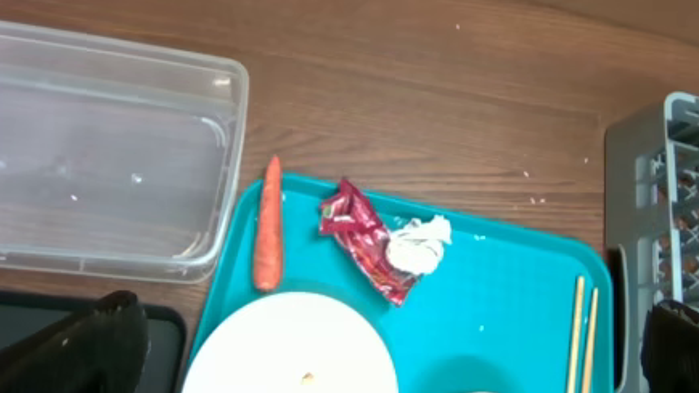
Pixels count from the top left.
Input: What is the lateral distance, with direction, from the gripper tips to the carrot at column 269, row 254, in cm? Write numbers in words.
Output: twelve centimetres to the left
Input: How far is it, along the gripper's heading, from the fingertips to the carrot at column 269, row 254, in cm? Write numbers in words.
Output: thirty-two centimetres
